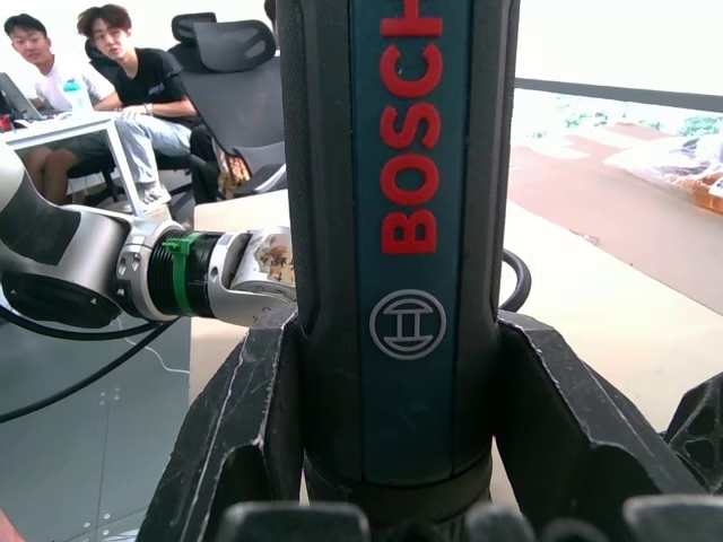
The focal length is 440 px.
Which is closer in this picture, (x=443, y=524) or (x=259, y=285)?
(x=443, y=524)

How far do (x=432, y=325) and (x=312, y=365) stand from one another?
0.071 feet

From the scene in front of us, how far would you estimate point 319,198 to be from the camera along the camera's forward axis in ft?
0.208

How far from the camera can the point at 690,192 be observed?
49.3 centimetres

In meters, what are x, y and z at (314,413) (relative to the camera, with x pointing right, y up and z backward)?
(-0.008, -0.026, -0.077)

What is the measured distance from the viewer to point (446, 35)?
57 millimetres

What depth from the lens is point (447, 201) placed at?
6.1cm

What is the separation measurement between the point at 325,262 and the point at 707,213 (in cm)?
57.2

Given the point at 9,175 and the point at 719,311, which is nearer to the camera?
the point at 9,175

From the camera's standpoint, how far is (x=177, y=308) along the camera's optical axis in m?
0.282

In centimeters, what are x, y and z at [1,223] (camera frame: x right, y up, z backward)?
(-18.5, 2.2, -22.4)

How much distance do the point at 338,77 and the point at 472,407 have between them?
0.055m

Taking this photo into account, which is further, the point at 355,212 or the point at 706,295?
the point at 706,295

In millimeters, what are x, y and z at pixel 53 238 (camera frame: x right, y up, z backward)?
(-178, 16, -252)

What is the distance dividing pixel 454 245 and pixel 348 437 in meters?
0.037

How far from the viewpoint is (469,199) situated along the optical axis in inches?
2.42

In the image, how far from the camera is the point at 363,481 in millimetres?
76

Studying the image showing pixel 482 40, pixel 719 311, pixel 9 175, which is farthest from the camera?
pixel 719 311

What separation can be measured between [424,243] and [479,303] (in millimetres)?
13

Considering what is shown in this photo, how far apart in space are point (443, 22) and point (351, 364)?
0.050 m

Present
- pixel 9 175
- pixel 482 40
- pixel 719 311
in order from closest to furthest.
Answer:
pixel 482 40 → pixel 9 175 → pixel 719 311

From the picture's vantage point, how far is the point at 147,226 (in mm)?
283

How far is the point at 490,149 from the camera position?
0.201 ft
